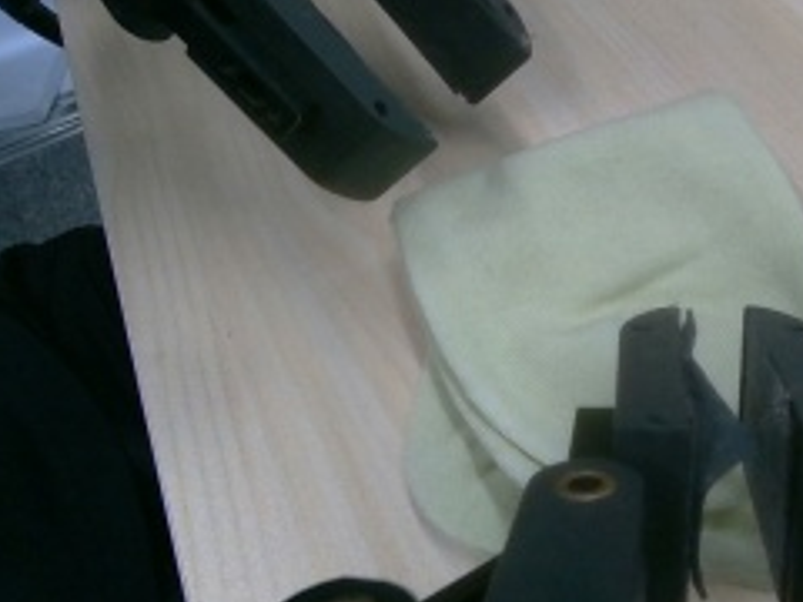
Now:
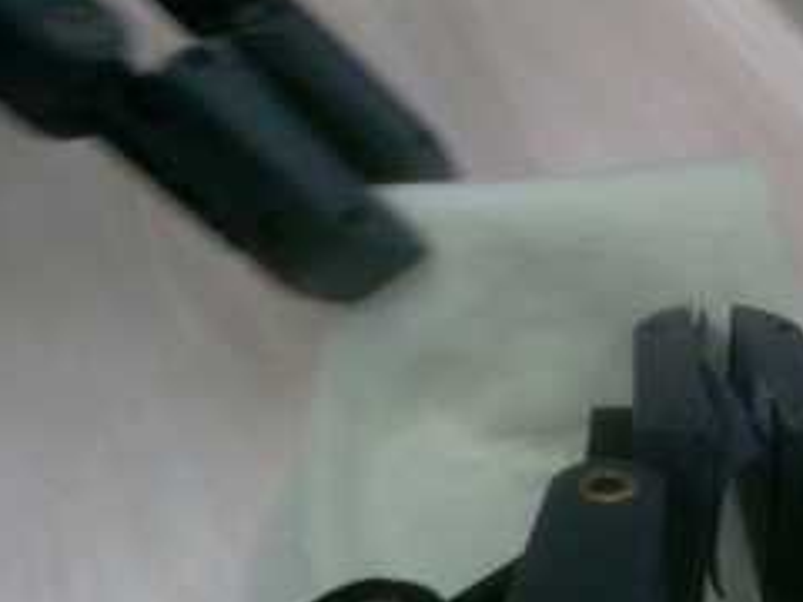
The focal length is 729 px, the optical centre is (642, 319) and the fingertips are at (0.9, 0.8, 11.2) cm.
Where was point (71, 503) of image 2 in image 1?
[235, 344]
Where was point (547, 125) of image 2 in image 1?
[609, 53]
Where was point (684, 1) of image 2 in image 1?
out of view
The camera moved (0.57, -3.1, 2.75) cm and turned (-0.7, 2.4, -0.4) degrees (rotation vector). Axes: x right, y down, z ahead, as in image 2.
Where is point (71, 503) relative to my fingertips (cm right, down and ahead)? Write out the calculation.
Match in image 1: (235, 344)
Lens distortion: small
Corrected for the turn = (235, 344) rotated by (0.7, -2.4, 0.4) degrees = (194, 333)
Disparity in y = 333 - 503 = -170 px
Pixels from centre = 333 - 319 = 14 px
Depth = (focal length * move down - pixels from centre * move ahead) / disparity = (729 * (-3.1) - 14 * 2.75) / (-170) = (-2259.9 - 38.5) / (-170) = -2298.4 / (-170) = 13.5 cm
Right of the camera = (x - centre x) * depth / focal length = (71 - 642) * 13.5 / 729 = -10.6 cm
Down from the camera = (y - centre y) * depth / focal length = (503 - 319) * 13.5 / 729 = 3.4 cm
Offset = (right, down, depth) - fingertips = (-10.6, 3.4, 13.5) - (0.9, 0.8, 11.2) = (-11.5, 2.6, 2.3) cm
Between the fingers? no
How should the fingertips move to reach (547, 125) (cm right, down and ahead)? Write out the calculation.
Match in image 1: (609, 53)
Lens distortion: small
Corrected for the turn = (609, 53) rotated by (0.7, -2.4, 0.4) degrees = (580, 42)
Disparity in y = 42 - 125 = -83 px
Pixels from centre = 42 - 319 = -277 px
Depth = (focal length * move down - pixels from centre * move ahead) / disparity = (729 * (-3.1) - (-277) * 2.75) / (-83) = (-2259.9 - (-761.75)) / (-83) = -1498.15 / (-83) = 18.1 cm
Right of the camera = (x - centre x) * depth / focal length = (547 - 642) * 18.1 / 729 = -2.4 cm
Down from the camera = (y - centre y) * depth / focal length = (125 - 319) * 18.1 / 729 = -4.8 cm
Offset = (right, down, depth) - fingertips = (-2.4, -4.8, 18.1) - (0.9, 0.8, 11.2) = (-3.3, -5.6, 6.9) cm
Between the fingers? no
